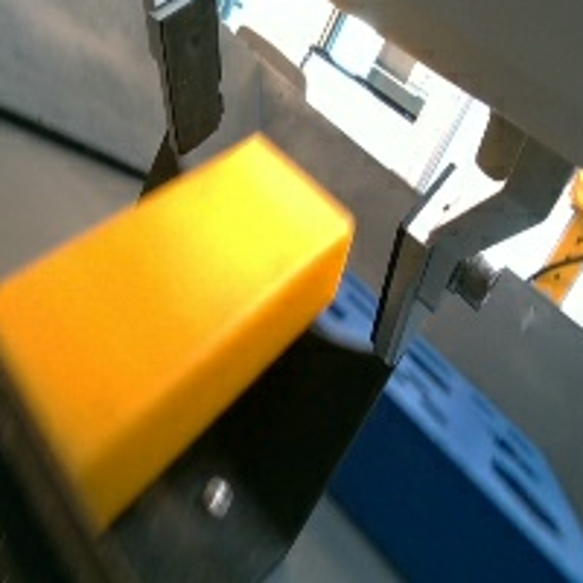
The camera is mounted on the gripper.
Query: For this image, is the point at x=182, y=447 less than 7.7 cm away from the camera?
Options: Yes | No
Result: No
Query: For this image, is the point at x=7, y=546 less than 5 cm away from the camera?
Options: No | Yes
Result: No
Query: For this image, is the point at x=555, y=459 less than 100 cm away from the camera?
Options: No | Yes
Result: Yes
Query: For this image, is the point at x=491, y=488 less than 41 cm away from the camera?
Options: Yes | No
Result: Yes
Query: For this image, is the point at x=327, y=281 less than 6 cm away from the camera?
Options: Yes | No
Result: No
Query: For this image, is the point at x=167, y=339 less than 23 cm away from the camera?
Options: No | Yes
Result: Yes
